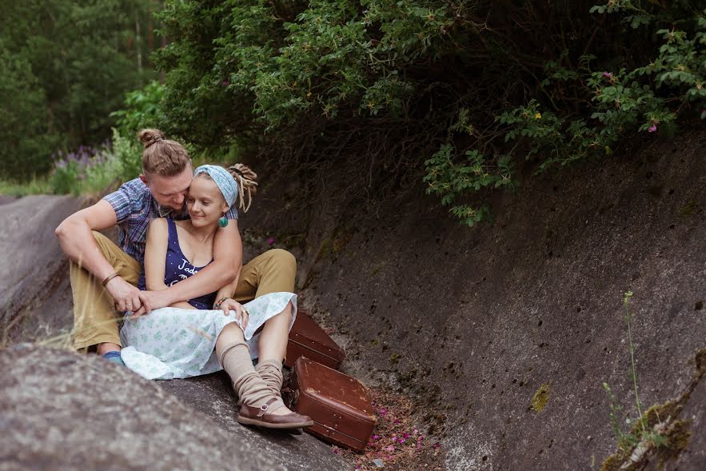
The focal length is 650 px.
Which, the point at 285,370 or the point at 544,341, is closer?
the point at 544,341

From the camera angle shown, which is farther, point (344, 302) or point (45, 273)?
point (45, 273)

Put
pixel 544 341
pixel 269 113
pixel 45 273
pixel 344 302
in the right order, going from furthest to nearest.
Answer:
pixel 45 273 → pixel 344 302 → pixel 269 113 → pixel 544 341

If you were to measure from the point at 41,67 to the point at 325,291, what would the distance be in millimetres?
18169

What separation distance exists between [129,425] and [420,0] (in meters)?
2.26

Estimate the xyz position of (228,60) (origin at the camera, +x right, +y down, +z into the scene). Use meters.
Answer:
(-0.97, -1.37, 5.08)

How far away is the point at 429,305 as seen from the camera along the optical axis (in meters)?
4.11

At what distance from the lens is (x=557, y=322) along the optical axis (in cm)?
314

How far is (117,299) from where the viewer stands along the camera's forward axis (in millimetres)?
3395

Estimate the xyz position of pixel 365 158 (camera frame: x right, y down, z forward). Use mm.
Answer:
(93, -559, 4731)

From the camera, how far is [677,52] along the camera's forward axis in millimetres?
2527

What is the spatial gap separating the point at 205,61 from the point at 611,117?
4.33 metres

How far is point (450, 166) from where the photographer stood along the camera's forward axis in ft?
11.7

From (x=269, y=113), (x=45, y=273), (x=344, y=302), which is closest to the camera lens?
(x=269, y=113)

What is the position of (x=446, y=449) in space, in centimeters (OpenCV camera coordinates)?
(48, 110, 334)

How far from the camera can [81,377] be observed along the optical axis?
2.11 meters

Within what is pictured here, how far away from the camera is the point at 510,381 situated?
3.21 metres

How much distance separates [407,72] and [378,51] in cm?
52

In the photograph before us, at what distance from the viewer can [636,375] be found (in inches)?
102

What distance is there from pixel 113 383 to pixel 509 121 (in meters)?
2.11

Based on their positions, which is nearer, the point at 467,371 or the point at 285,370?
the point at 467,371

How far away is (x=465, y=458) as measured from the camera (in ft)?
10.4

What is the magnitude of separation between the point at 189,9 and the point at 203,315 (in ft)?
11.8
